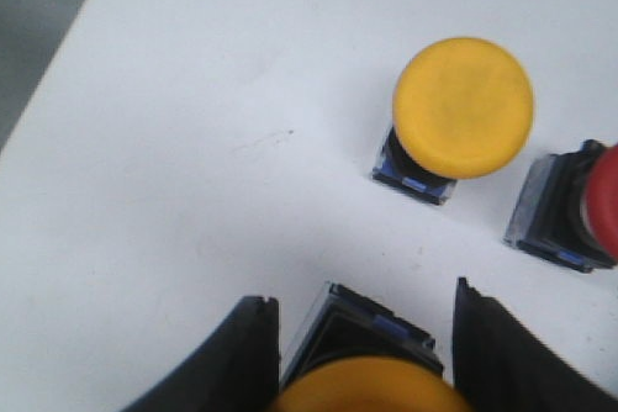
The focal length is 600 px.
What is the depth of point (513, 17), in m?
0.243
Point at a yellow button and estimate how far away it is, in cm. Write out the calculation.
Location: (463, 99)
Opposite edges: (463, 37), (463, 178)
Size in the image = 178 − 37 = 141 px
Real size ≈ 3.8 cm
Depth = focal length × real size / size in the image = 600 × 3.8 / 141 = 16.2 cm
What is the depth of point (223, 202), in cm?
23.0
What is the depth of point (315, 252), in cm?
23.1
